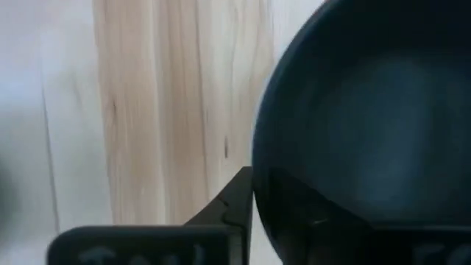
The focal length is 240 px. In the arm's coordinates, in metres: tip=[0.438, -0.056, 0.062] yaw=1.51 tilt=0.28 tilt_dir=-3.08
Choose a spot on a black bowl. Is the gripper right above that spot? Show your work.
Black bowl: pixel (368, 125)
Spot straight below the gripper: (253, 151)
Offset right in the picture ~ 0.055 m
Offset up in the picture ~ 0.022 m
Picture right, in the arm's axes = (cos(yaw), sin(yaw)) = (cos(1.51), sin(1.51)) = (0.061, 0.998)
Picture up, in the arm's axes = (-sin(yaw), cos(yaw)) = (-0.998, 0.061)
Move = offset right * picture right + offset up * picture up = 0.055 * (0.061, 0.998) + 0.022 * (-0.998, 0.061) = (-0.019, 0.056) m
Target = tip + move = (0.438, -0.056) + (-0.019, 0.056) = (0.419, 0.000) m
Distance to move = sqrt((-0.019)**2 + 0.056**2) = 0.059 m
Lined up (within 0.02 m)? 0.059 >= 0.02, so no
